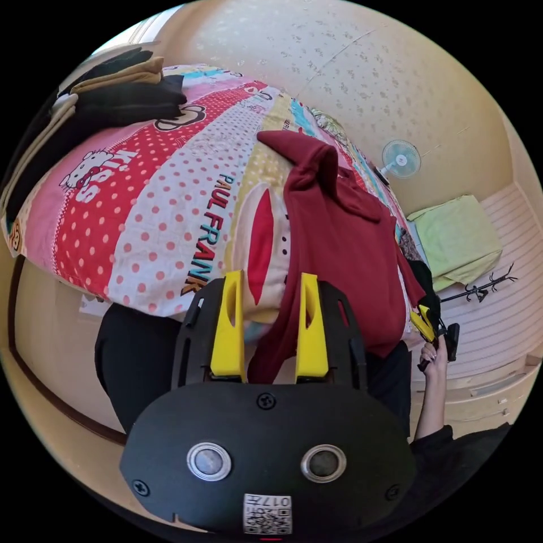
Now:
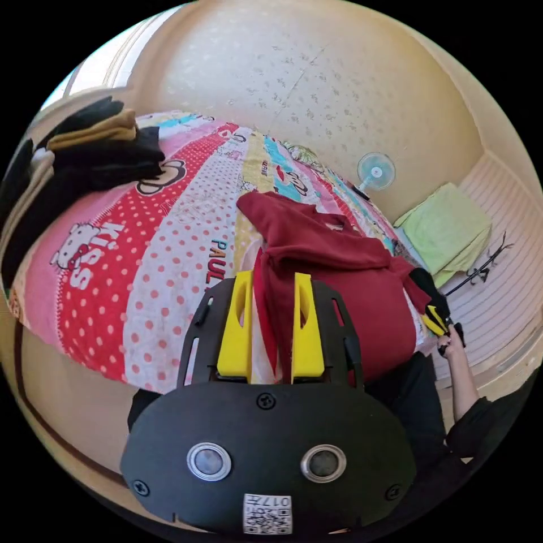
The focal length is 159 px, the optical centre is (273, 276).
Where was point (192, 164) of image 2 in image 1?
[212, 110]
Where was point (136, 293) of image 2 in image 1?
[138, 207]
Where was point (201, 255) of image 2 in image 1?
[207, 184]
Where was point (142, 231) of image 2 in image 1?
[154, 158]
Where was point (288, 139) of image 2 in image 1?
[316, 107]
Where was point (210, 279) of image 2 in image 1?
[211, 205]
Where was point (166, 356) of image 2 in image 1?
[152, 268]
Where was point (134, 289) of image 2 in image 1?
[137, 203]
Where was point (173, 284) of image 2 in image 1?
[176, 203]
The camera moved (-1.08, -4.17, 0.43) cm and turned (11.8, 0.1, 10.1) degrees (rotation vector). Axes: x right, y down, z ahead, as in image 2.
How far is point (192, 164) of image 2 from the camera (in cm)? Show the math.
Same point in image 1: (212, 110)
Lens distortion: too large to triangulate
Depth by eye: about 37.2 cm
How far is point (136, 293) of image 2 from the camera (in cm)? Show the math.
Same point in image 1: (138, 207)
Lens distortion: too large to triangulate
Depth by eye: about 14.2 cm
